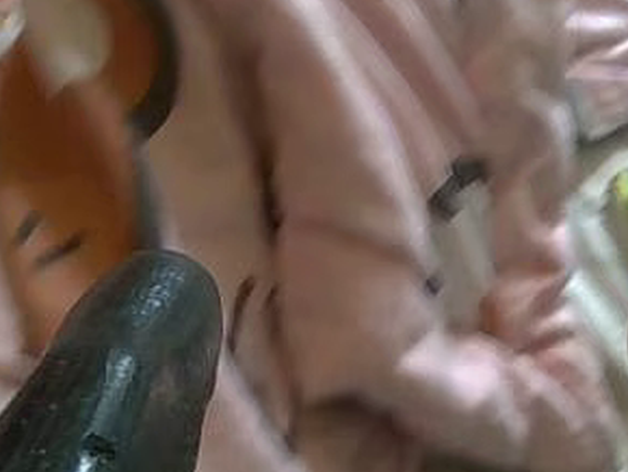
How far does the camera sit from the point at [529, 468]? It's roughly 29.0cm from the lens.
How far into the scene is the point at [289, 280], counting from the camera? Looks like 25.7cm.
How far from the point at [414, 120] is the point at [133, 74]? It comes to 9.2cm.
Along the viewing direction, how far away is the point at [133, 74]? It's 25.7cm away.
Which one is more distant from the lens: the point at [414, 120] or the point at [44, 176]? The farther one is the point at [414, 120].
